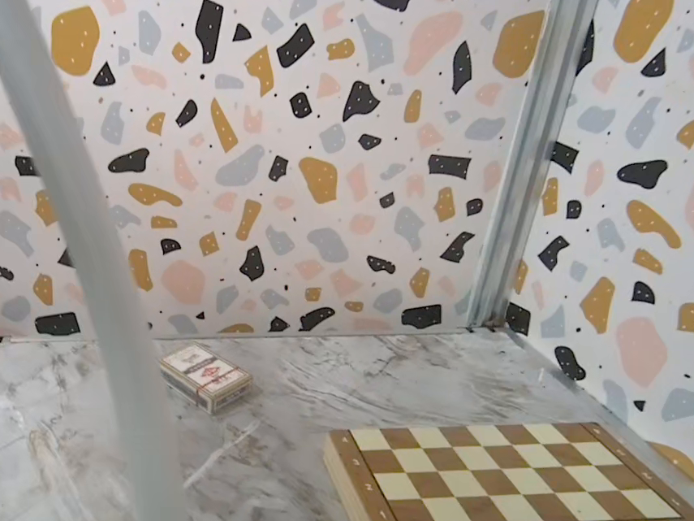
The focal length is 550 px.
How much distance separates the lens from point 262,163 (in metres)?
0.674

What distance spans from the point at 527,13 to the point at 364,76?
183 millimetres

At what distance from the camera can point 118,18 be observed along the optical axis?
1.868ft

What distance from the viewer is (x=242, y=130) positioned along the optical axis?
653mm

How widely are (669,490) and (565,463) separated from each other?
2.60 inches

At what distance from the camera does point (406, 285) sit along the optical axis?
0.792 meters

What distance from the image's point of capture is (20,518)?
0.341 m

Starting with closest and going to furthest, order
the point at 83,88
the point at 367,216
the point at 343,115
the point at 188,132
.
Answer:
the point at 83,88
the point at 188,132
the point at 343,115
the point at 367,216

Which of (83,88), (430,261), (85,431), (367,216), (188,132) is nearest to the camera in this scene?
(85,431)

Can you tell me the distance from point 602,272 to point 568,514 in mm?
312

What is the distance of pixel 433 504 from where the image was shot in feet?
1.358

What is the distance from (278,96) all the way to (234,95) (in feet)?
0.170

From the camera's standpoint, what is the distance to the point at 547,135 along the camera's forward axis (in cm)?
74.8

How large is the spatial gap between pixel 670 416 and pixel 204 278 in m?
0.487

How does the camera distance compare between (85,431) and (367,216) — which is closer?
(85,431)

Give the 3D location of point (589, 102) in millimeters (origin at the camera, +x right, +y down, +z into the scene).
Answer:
(240, -152, 709)

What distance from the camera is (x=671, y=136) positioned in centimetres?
62.6

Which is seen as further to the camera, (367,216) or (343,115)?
(367,216)

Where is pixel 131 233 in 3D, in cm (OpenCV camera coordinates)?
(-26.6, -3.4, 64.3)

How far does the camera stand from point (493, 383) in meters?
0.646

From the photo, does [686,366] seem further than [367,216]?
No

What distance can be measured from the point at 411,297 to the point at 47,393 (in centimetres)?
49.6

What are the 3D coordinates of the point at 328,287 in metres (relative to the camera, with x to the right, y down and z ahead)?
(-0.030, 0.034, 0.756)
